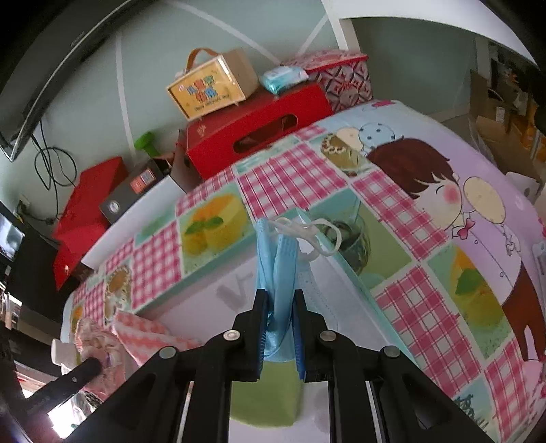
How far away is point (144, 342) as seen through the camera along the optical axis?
149 millimetres

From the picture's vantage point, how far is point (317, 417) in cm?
12.5

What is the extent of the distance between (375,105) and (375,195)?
0.247 metres

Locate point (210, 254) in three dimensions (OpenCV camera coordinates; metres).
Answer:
(-0.087, 0.018, 0.264)

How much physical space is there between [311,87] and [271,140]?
0.529 feet

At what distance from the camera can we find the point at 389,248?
18.2 cm

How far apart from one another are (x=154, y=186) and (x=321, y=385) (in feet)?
1.451

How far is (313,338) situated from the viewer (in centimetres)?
8.0

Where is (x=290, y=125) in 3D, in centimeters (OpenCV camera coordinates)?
(3.1, -25.1, 41.0)

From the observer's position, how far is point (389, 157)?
23.3cm

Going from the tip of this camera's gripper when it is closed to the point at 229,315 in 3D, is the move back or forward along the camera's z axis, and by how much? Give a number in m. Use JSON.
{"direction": "forward", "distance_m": 0.077}

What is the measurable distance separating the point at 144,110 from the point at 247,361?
2.374ft

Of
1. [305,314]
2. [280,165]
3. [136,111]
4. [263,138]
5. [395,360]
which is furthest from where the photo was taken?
[136,111]

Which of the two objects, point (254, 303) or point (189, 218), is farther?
point (189, 218)

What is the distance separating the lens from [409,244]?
0.174 metres

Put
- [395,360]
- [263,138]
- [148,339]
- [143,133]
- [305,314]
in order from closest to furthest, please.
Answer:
[395,360] → [305,314] → [148,339] → [263,138] → [143,133]

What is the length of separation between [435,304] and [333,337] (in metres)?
0.130

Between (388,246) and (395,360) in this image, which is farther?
(388,246)

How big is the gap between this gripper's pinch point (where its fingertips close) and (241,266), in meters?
0.110

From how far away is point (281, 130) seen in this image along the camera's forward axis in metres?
0.410

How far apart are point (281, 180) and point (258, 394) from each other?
0.257m

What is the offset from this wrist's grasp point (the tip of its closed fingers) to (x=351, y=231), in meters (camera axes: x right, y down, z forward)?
(0.077, -0.046, 0.079)

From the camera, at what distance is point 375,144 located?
0.252 metres

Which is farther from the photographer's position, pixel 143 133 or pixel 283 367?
pixel 143 133

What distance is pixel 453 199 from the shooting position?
0.167 m

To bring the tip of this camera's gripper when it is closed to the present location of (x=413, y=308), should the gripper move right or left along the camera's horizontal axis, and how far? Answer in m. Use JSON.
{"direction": "right", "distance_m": 0.115}

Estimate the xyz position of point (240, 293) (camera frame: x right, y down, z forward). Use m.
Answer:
(-0.038, 0.056, 0.215)
